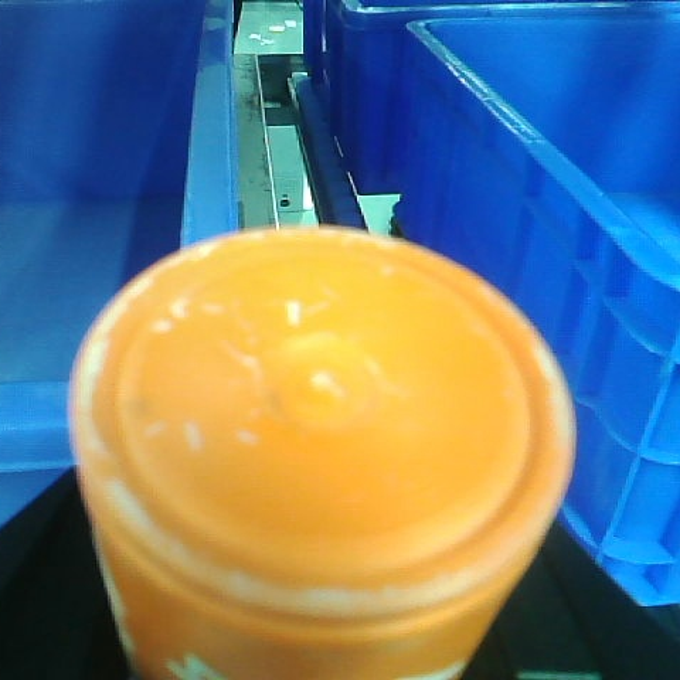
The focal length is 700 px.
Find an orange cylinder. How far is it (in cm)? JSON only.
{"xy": [323, 425], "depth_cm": 7.3}
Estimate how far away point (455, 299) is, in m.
0.09
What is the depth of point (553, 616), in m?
0.08
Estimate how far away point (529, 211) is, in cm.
33.2
